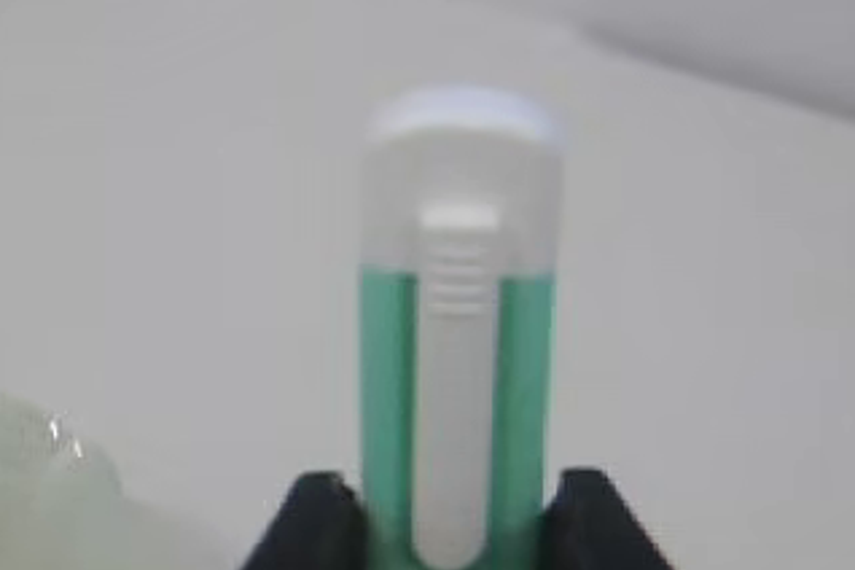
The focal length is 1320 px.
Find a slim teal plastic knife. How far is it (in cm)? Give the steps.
Position in the image: (463, 162)
Endpoints: (368, 508), (538, 512)
Size in pixels = sqrt((538 - 368)^2 + (512 - 508)^2) = 170 px
Physical size ≈ 1.3 cm
Depth = focal length * physical size / size in pixels = 1320 * 1.3 / 170 = 10.1 cm
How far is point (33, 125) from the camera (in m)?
0.769
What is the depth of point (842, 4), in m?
0.850
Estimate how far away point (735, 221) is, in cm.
73.5
